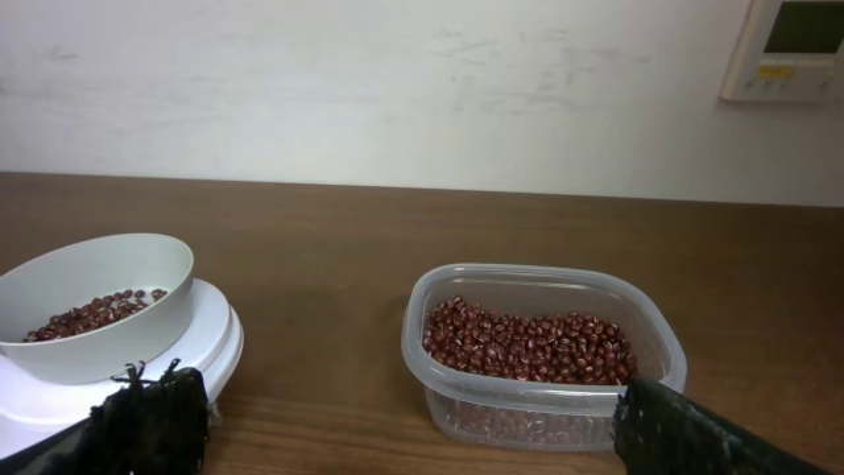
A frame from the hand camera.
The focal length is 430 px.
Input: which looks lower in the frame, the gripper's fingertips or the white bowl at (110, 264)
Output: the gripper's fingertips
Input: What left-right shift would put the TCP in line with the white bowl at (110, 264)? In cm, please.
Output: 23.7 centimeters left
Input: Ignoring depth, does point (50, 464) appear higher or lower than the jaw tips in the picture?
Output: lower
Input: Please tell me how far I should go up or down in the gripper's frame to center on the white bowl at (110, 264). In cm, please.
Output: 8.3 centimeters down
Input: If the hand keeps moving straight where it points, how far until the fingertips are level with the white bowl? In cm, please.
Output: 21.3 centimeters
